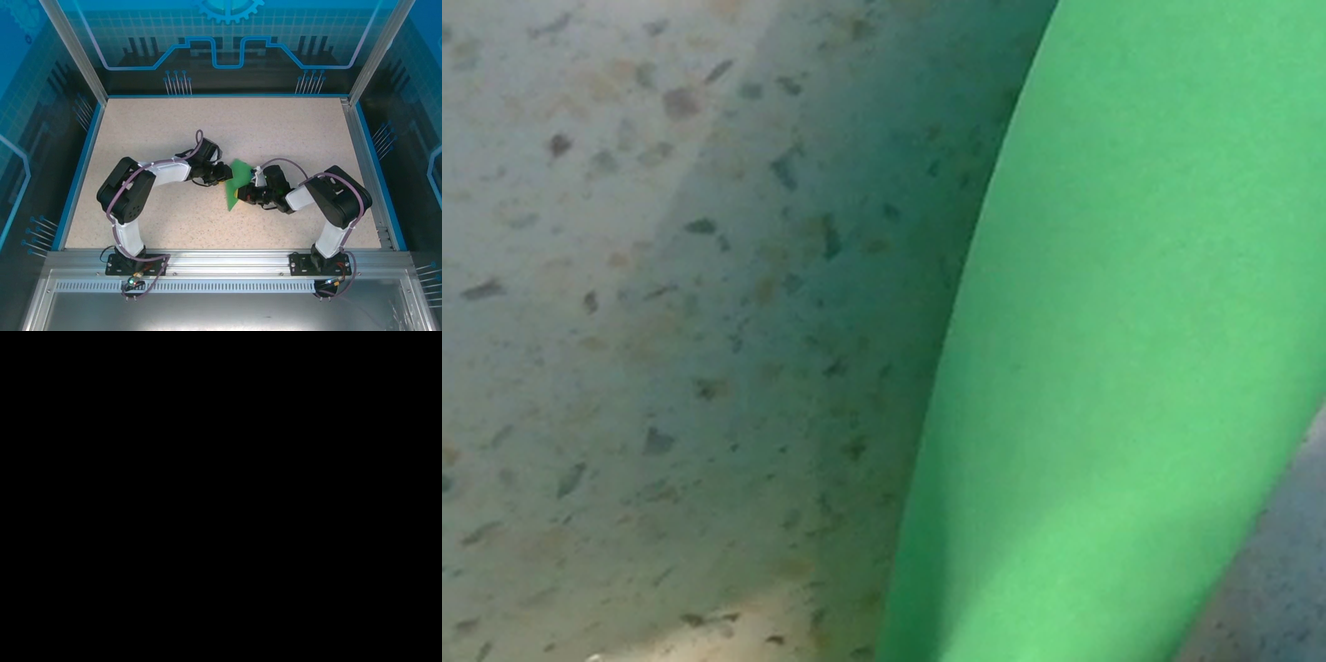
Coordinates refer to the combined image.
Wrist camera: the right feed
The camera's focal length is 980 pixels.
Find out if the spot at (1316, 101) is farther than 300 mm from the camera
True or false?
false

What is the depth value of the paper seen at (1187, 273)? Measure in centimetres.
About 12 cm.

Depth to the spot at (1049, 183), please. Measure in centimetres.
Its depth is about 11 cm.

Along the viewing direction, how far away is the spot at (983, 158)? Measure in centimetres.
11 cm from the camera.

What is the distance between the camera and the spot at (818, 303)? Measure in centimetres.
Its depth is about 11 cm.

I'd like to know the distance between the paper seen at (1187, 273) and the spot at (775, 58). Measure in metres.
I'd say 0.06 m.

